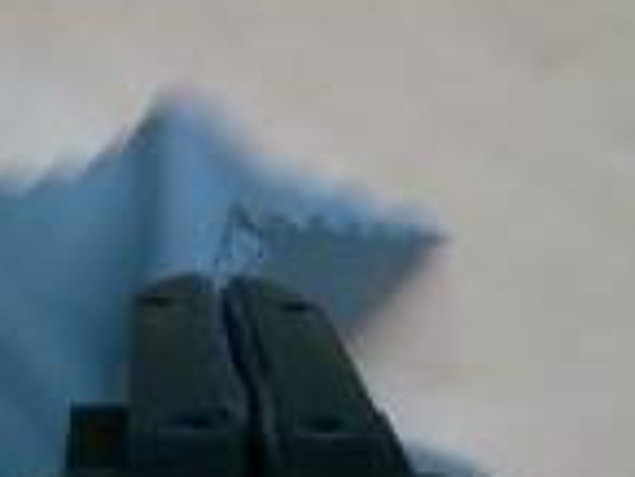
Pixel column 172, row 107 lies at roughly 0.237 metres from the camera.
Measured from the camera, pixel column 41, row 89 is 0.235 metres away.
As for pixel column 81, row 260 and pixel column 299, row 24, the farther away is pixel column 299, row 24.
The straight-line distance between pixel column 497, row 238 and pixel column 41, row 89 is 0.117 metres.
